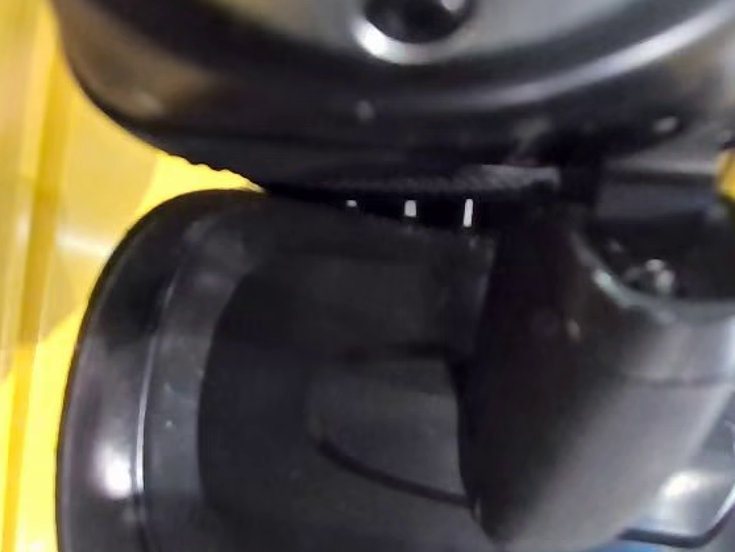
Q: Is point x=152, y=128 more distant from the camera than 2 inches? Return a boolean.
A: True
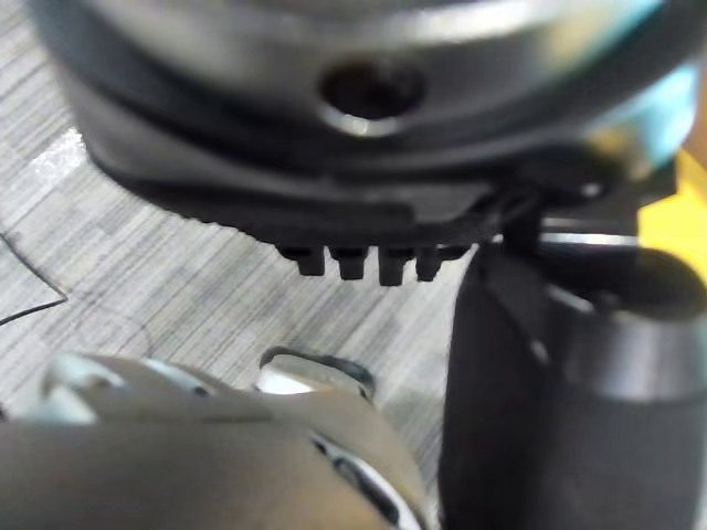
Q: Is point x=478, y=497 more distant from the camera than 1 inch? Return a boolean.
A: True
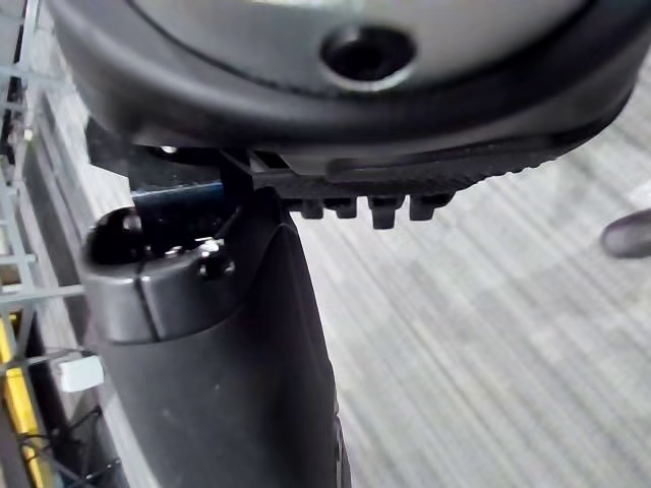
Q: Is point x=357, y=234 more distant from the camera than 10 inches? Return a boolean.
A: True
